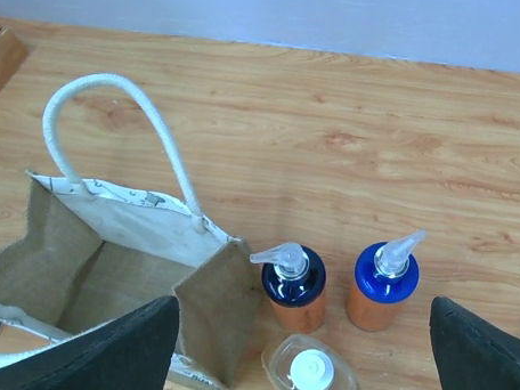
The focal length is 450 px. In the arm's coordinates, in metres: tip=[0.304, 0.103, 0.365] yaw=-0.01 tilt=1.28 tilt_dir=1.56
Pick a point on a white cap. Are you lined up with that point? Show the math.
White cap: at (310, 370)
Spot straight below the gripper: (310, 377)
Error right in the image ≈ 0.000 m
Error up in the image ≈ 0.005 m
Image right, in the arm's axes = (cos(yaw), sin(yaw)) = (cos(-0.01), sin(-0.01)) = (1.000, -0.010)
Image up, in the arm's axes = (-sin(yaw), cos(yaw)) = (0.010, 1.000)
Move = error right * image right + error up * image up = 0.000 * (1.000, -0.010) + 0.005 * (0.010, 1.000) = (0.000, 0.005) m
New position = tip + move = (0.304, 0.103) + (0.000, 0.005) = (0.304, 0.108) m
Length of the move = sqrt(0.000^2 + 0.005^2) = 0.005 m
Lined up (within 0.02 m)? 0.005 < 0.02, so yes
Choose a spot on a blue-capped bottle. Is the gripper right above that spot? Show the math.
Blue-capped bottle: at (387, 267)
Spot straight below the gripper: (310, 377)
Error right in the image ≈ 0.059 m
Error up in the image ≈ 0.087 m
Image right, in the arm's axes = (cos(yaw), sin(yaw)) = (cos(-0.01), sin(-0.01)) = (1.000, -0.010)
Image up, in the arm's axes = (-sin(yaw), cos(yaw)) = (0.010, 1.000)
Move = error right * image right + error up * image up = 0.059 * (1.000, -0.010) + 0.087 * (0.010, 1.000) = (0.060, 0.086) m
New position = tip + move = (0.304, 0.103) + (0.060, 0.086) = (0.364, 0.189) m
Length of the move = sqrt(0.060^2 + 0.086^2) = 0.105 m
Lined up (within 0.02 m)? 0.105 >= 0.02, so no
